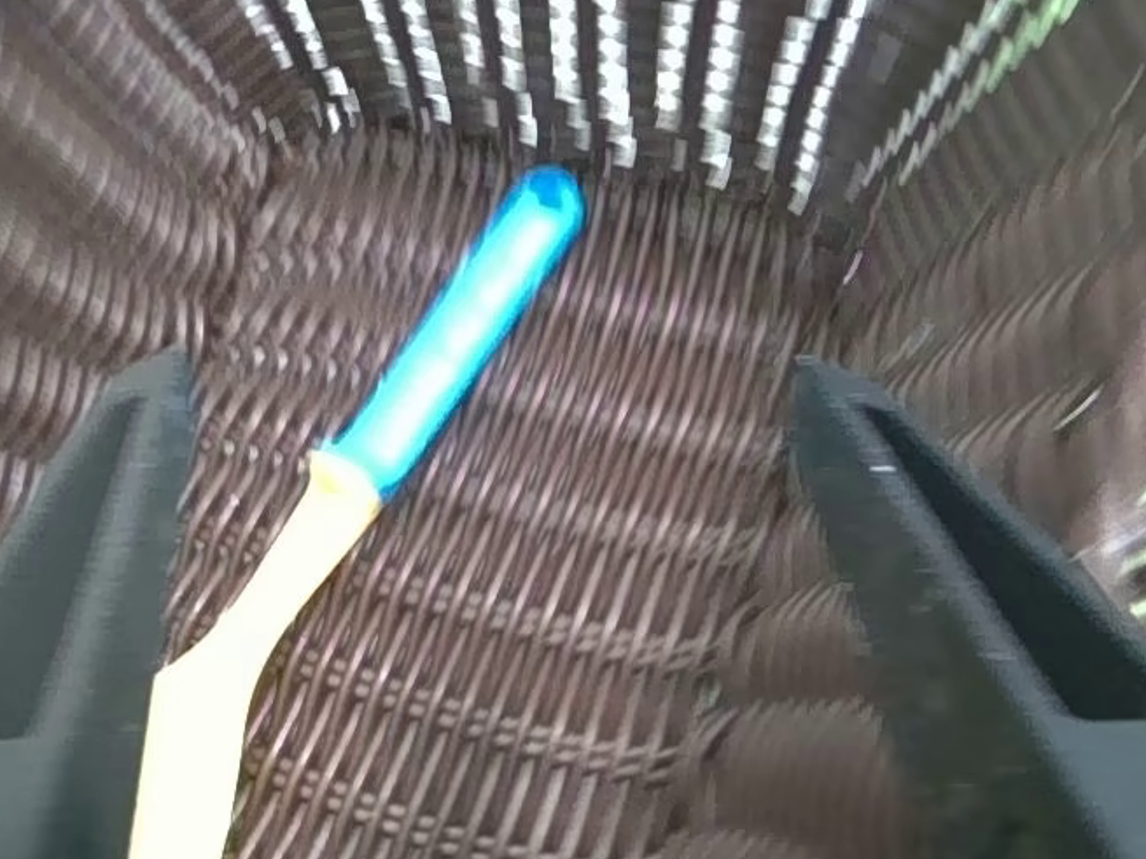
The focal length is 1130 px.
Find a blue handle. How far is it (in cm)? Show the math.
Position in the image: (490, 289)
Edge pixels: (360, 469), (570, 176)
Size in pixels = √((570 − 360)² + (469 − 176)²) = 360 px
Actual size ≈ 8.1 cm
Depth = focal length × actual size / size in pixels = 1130 × 8.1 / 360 = 25.4 cm
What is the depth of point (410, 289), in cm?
26.1
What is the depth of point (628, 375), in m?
0.247
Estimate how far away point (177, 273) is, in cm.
25.4
